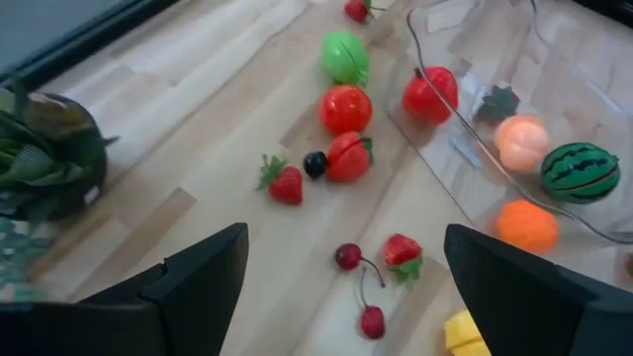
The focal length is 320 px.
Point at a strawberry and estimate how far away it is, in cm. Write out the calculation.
Location: (280, 178)
Opposite edges: (260, 176), (301, 183)
Span in the image = √((301 − 260)² + (183 − 176)²) = 42 px
Actual span ≈ 3.7 cm
Distance = focal length × actual span ÷ span in the image = 320 × 3.7 ÷ 42 = 28.2 cm
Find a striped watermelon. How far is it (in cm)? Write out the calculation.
Location: (579, 168)
Opposite edges: (580, 142), (580, 203)
Span in the image = 203 − 142 = 61 px
Actual span ≈ 6.0 cm
Distance = focal length × actual span ÷ span in the image = 320 × 6.0 ÷ 61 = 31.5 cm
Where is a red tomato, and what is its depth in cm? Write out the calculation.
Location: (346, 110)
Opposite edges: (319, 113), (371, 104)
Span in the image = √((371 − 319)² + (113 − 104)²) = 53 px
Actual span ≈ 5.3 cm
Distance = focal length × actual span ÷ span in the image = 320 × 5.3 ÷ 53 = 32.0 cm
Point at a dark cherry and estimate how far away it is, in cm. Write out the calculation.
Location: (315, 161)
Opposite edges: (315, 152), (315, 178)
Span in the image = 178 − 152 = 26 px
Actual span ≈ 2.4 cm
Distance = focal length × actual span ÷ span in the image = 320 × 2.4 ÷ 26 = 29.5 cm
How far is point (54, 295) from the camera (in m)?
0.242
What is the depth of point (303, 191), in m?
0.310
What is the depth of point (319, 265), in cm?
28.0
